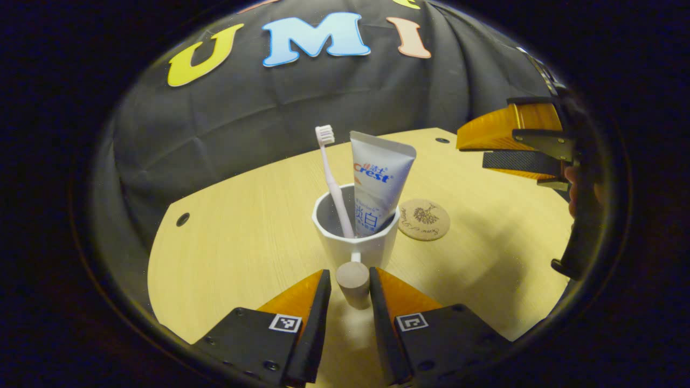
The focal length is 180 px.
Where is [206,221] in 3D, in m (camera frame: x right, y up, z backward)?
(-0.351, -0.064, -0.326)

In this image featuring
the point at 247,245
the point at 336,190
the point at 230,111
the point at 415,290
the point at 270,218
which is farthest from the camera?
the point at 230,111

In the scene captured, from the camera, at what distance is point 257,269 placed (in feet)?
0.740

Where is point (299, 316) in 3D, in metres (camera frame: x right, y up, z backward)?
(-0.026, -0.074, -0.072)

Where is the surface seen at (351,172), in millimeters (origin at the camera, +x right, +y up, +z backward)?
(15, 76, -437)

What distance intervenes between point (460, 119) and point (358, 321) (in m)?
1.195

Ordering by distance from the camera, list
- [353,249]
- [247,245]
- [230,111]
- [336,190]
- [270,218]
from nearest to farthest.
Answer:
[353,249], [336,190], [247,245], [270,218], [230,111]

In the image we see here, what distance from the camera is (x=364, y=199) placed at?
13.9 centimetres

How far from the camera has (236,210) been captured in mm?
349

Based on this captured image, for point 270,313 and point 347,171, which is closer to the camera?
point 270,313

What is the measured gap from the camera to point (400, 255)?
0.759ft

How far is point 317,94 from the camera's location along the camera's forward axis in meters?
0.530

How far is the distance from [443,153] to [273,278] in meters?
0.595

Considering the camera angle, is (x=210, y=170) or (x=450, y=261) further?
(x=210, y=170)

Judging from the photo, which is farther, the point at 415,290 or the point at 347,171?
the point at 347,171

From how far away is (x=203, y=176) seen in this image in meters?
0.522

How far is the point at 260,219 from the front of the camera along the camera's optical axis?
31.9cm

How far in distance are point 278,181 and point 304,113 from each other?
332mm

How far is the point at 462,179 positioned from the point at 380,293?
40.7 cm

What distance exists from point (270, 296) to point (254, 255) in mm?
91

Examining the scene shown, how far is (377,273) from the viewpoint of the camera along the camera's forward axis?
12.8 centimetres

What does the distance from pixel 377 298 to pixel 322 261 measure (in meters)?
0.159

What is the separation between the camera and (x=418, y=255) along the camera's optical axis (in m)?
0.226
